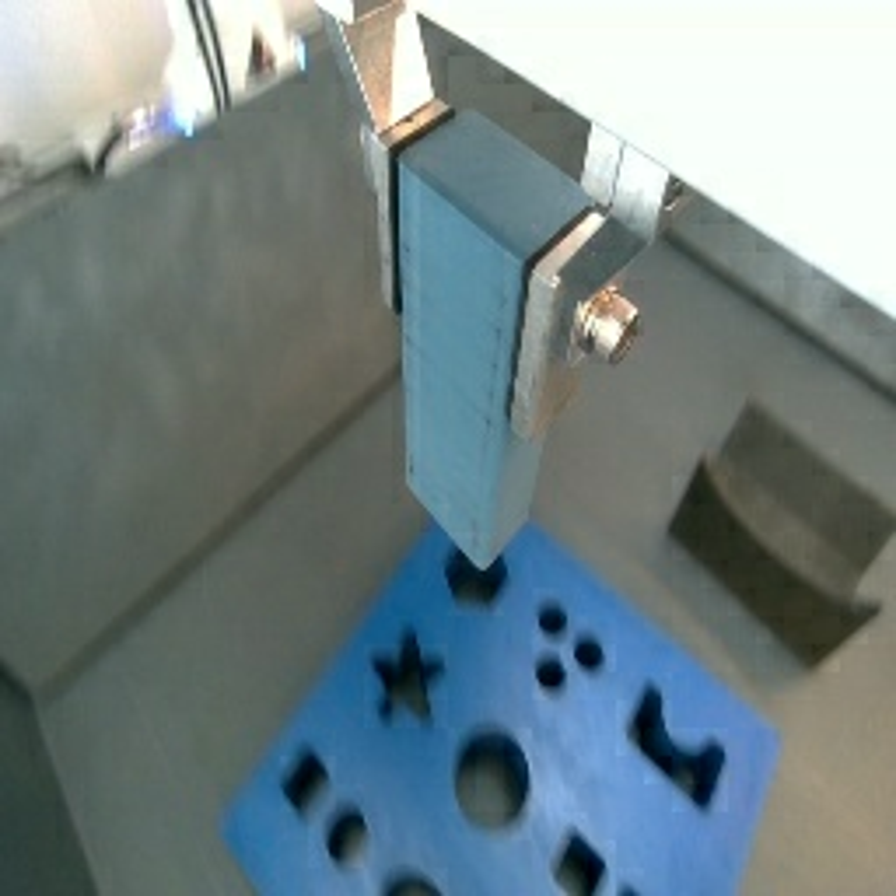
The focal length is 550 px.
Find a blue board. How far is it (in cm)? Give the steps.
Position in the image: (624, 768)
Edge pixels: (302, 710), (747, 710)
Size in pixels = 747 − 302 = 445 px
Real size ≈ 25.8 cm
Distance = focal length × real size ÷ size in pixels = 550 × 25.8 ÷ 445 = 31.9 cm
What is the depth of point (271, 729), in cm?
36.3
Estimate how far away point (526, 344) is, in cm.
12.0
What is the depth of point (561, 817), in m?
0.29
